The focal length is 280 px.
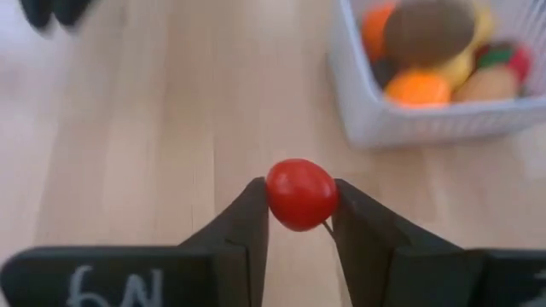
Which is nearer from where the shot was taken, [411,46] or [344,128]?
[411,46]

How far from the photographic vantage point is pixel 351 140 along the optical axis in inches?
9.90

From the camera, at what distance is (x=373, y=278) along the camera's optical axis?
0.069m

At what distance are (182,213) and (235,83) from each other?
0.130 metres

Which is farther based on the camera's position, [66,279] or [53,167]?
[53,167]

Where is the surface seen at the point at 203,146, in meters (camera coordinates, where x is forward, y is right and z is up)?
(0.251, -0.062, 0.005)

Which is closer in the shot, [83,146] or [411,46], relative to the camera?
[411,46]

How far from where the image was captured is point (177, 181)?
0.778 ft

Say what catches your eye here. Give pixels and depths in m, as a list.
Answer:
- white tub (409, 119): 0.186 m
- small red fruit (300, 194): 0.093 m

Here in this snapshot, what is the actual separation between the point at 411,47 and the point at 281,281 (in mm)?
201

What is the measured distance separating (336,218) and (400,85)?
0.575 ft

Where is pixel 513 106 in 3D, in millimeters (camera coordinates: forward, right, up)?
(176, 155, 29)

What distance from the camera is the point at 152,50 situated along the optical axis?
0.279 metres

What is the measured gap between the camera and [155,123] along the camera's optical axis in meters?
0.260

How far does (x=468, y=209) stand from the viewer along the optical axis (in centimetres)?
23.1

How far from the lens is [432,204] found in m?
0.233

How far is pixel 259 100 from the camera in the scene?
268 millimetres

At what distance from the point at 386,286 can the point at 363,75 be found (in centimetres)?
13.9
